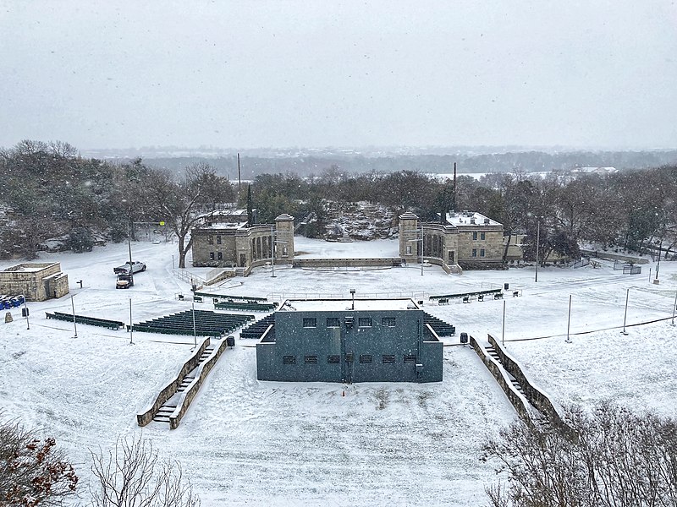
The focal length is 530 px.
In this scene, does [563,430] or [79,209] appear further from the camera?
[79,209]

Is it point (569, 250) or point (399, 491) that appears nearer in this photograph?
point (399, 491)

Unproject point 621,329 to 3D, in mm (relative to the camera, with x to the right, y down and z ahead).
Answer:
(18075, 4836, 33781)

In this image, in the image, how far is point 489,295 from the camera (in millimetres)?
43406

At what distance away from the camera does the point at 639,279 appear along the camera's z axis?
48.5 m

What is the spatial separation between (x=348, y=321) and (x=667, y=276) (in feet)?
121

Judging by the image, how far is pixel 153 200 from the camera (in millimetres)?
61062

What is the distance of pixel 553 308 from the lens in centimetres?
3959

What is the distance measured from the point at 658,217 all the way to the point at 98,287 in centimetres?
6006

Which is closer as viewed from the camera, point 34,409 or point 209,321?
point 34,409

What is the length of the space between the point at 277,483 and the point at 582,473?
409 inches

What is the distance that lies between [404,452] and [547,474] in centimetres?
752

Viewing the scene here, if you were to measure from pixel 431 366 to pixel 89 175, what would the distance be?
2349 inches

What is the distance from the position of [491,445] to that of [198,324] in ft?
69.5

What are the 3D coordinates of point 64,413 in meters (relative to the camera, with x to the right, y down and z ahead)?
(-12.56, 7.36, 24.27)

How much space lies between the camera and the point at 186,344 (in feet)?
104

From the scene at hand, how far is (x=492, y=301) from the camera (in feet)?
136

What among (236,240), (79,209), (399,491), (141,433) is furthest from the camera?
(79,209)

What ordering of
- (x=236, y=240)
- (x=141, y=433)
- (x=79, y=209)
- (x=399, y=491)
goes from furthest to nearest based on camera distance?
(x=79, y=209), (x=236, y=240), (x=141, y=433), (x=399, y=491)

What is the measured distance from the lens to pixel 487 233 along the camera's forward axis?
5653 centimetres

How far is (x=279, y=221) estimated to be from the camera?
189ft

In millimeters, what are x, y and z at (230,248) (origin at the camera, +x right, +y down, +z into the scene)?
(-11383, -491, 55812)

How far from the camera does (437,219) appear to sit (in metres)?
68.0
